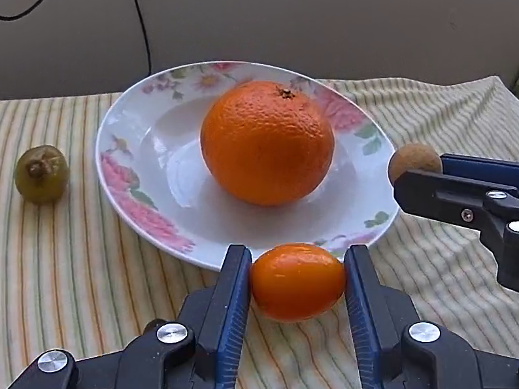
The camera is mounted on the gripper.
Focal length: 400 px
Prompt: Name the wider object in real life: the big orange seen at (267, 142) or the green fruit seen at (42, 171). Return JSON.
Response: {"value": "big orange"}

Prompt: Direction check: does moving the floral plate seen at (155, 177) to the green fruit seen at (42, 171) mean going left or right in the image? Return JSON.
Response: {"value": "left"}

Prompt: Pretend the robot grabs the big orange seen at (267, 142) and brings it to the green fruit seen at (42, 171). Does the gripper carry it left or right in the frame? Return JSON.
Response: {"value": "left"}

